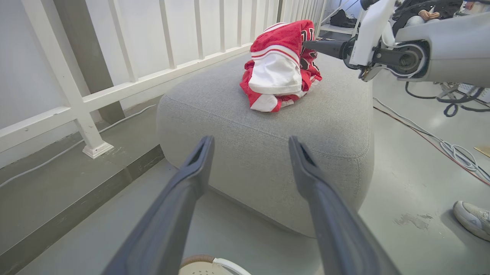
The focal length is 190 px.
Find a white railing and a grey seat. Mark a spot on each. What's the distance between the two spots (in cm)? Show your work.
White railing: at (298, 10), depth ≈ 208.6 cm
Grey seat: at (203, 108), depth ≈ 42.3 cm
Gap across the image ≈ 150.8 cm
Depth gap = 208.6 - 42.3 = 166.3 cm
Distance = √(gap across the image² + depth gap²) = √(150.8² + 166.3²) = 224.5 cm
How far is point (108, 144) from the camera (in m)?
0.635
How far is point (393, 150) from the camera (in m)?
0.856
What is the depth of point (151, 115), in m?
0.816
